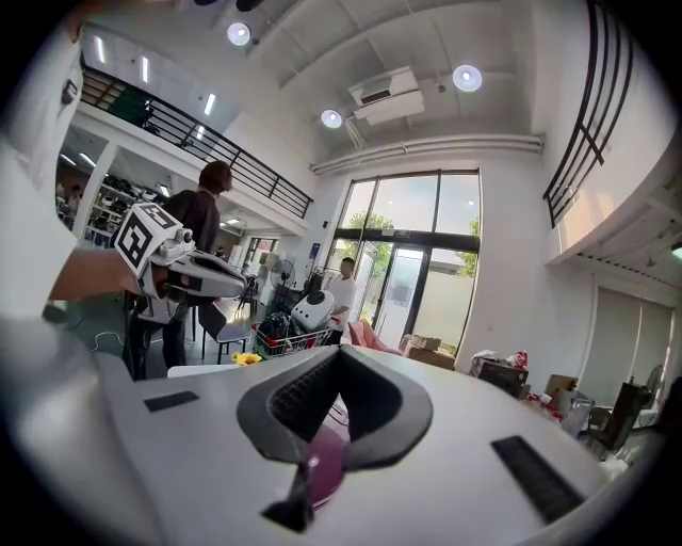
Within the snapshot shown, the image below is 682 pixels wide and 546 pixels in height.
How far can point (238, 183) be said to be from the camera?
123.00 inches

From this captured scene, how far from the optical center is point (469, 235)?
258.1 centimetres

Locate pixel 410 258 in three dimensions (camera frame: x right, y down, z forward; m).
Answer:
(1.394, -0.220, 3.175)

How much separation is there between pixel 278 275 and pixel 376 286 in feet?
8.00

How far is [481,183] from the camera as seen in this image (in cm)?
240.4

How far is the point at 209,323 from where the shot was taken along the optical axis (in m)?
1.17

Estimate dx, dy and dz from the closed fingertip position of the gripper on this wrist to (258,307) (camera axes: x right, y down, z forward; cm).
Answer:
(-233.3, 100.9, 399.7)

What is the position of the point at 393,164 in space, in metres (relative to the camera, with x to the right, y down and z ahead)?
(1.285, -2.653, 3.583)

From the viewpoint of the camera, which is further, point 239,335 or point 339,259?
point 339,259

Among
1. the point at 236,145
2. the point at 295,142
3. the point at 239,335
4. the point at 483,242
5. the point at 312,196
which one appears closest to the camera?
the point at 239,335

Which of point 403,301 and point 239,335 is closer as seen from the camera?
point 239,335

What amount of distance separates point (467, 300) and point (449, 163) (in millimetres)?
2958

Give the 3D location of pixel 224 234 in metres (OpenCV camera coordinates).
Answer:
(-4.697, -1.394, 5.475)

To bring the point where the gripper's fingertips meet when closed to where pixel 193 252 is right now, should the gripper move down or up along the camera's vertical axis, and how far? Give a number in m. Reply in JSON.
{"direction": "up", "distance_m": 0.080}

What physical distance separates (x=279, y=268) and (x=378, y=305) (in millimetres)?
2595

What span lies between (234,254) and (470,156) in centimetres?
797.4

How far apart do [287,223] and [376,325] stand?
11.867ft

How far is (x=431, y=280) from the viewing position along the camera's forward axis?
2.84m

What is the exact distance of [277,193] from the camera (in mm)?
4112

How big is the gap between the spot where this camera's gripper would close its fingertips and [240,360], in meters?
0.56

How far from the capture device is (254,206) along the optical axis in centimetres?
360.5

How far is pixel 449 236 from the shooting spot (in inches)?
107.97

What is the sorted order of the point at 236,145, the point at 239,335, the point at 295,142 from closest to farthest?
1. the point at 239,335
2. the point at 236,145
3. the point at 295,142

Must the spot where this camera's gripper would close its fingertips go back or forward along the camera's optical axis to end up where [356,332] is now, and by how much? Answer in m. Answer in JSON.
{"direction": "forward", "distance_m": 1.595}

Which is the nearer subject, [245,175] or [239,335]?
[239,335]

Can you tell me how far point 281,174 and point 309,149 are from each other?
134.0cm

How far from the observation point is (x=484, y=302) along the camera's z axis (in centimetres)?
204.4
